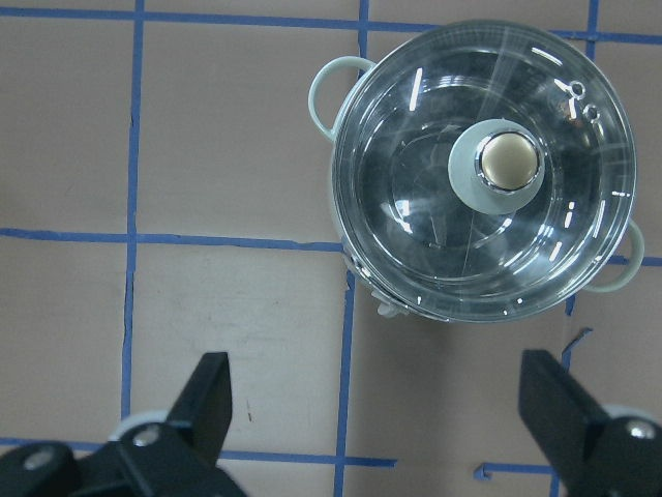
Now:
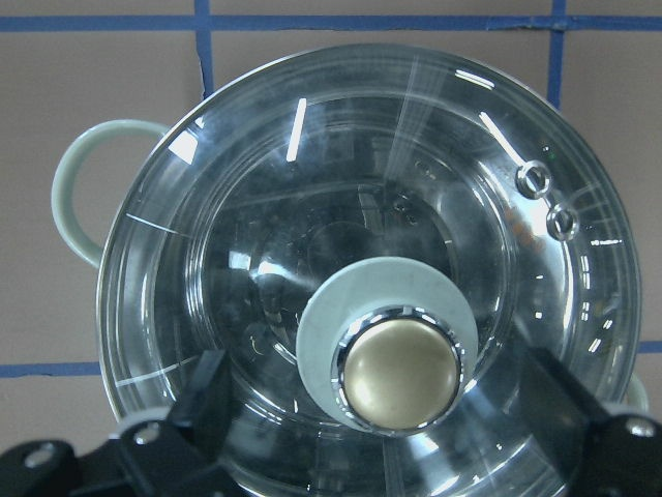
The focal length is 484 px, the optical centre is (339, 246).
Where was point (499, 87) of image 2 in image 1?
[555, 46]
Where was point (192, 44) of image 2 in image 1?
[356, 37]
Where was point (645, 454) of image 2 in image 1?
on the gripper
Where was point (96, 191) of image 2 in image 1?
[285, 126]
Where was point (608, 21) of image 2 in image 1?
[624, 36]
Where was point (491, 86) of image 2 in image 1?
[551, 45]
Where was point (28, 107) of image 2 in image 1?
[250, 71]
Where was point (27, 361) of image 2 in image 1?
[225, 236]
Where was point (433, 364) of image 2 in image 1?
[525, 158]
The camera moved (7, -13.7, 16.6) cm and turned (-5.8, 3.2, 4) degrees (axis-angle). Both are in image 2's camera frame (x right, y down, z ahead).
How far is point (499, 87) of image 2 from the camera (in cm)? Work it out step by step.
Same point in image 1: (555, 46)
Lens distortion: small
Corrected for the turn = (555, 46) rotated by (5.8, -3.2, -4) degrees = (517, -23)
Disparity in y = -23 - 87 = -110 px
Pixels from centre = -23 - 246 = -269 px
Depth = (focal length * move down - pixels from centre * move ahead) / disparity = (484 * (-13.7) - (-269) * 16.6) / (-110) = (-6630.8 - (-4465.4)) / (-110) = -2165.4 / (-110) = 19.7 cm
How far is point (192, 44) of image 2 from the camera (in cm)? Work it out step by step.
Same point in image 1: (356, 37)
Lens distortion: small
Corrected for the turn = (356, 37) rotated by (5.8, -3.2, -4) degrees = (312, -24)
Disparity in x = 312 - 192 = 120 px
Pixels from centre = 312 - 339 = -27 px
Depth = (focal length * move right - pixels from centre * move ahead) / disparity = (484 * 7 - (-27) * 16.6) / 120 = (3388 - (-448.2)) / 120 = 3836.2 / 120 = 32.0 cm
